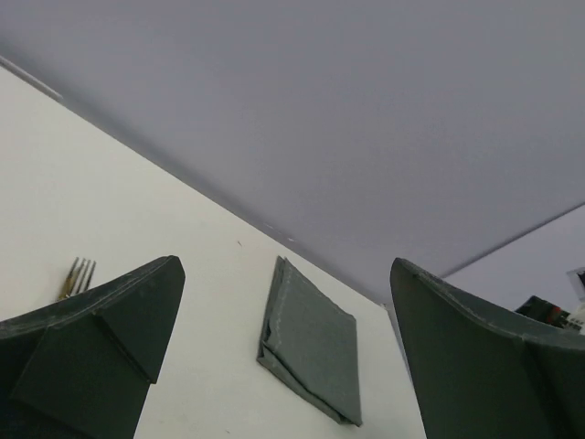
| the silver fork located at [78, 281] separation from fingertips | 34 centimetres |
